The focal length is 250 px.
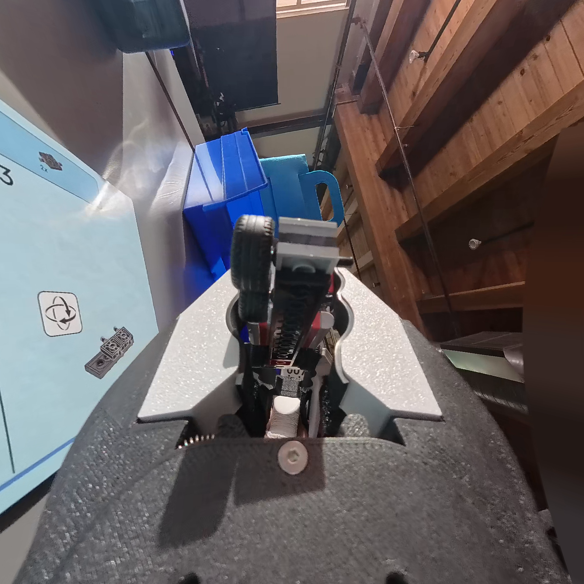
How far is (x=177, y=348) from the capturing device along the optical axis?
80 mm

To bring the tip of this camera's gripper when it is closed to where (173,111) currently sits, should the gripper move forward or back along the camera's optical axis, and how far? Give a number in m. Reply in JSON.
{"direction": "forward", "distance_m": 0.199}

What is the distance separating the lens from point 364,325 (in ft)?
0.29

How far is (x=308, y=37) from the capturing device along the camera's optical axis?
353.0cm

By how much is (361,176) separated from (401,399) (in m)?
4.83

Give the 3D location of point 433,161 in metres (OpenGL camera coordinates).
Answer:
(1.954, 1.811, -3.389)

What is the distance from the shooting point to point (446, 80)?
2.58 meters

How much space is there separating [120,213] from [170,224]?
0.09m

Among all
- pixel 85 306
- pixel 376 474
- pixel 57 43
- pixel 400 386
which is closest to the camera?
pixel 376 474

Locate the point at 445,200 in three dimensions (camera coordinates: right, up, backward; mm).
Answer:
(1829, 1091, -2914)

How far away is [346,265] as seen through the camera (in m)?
0.13

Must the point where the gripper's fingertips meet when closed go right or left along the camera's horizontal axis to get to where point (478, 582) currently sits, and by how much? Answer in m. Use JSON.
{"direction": "right", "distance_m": 0.028}

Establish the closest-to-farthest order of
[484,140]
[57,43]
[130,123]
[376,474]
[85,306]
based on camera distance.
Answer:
[376,474], [85,306], [57,43], [130,123], [484,140]

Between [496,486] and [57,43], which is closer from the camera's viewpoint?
[496,486]

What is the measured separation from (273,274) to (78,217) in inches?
3.95

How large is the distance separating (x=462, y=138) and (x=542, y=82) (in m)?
0.85

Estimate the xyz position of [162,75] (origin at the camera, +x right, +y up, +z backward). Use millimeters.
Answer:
(-178, 299, -339)

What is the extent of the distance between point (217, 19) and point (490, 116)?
10.989 feet

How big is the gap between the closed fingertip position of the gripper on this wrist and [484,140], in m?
3.57

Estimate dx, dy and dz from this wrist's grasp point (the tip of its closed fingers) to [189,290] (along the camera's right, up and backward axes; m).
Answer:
(-0.103, -0.015, -0.092)

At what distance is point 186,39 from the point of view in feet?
0.66

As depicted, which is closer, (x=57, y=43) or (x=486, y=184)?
(x=57, y=43)

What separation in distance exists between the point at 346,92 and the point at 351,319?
573.4 cm

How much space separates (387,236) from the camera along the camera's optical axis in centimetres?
416.7

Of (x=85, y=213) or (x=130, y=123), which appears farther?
(x=130, y=123)

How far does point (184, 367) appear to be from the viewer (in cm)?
7.4

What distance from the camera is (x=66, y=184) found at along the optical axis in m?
0.11
